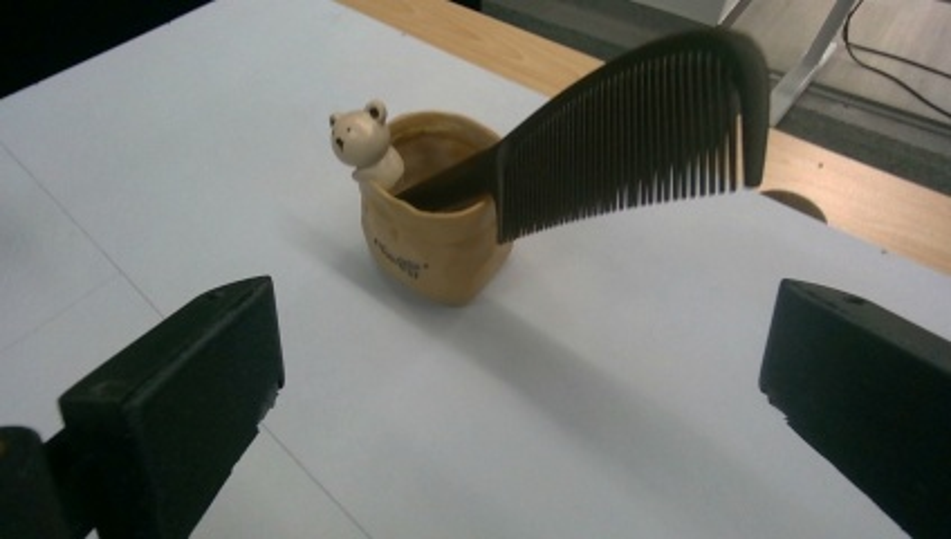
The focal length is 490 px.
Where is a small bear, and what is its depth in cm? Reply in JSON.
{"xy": [364, 151], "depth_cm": 21.6}
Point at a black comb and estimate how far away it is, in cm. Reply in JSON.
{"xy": [642, 138], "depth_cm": 14.1}
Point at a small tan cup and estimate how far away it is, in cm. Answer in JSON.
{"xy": [434, 250], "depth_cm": 23.2}
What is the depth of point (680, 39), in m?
0.13
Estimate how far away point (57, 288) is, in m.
0.29
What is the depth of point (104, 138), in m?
0.37
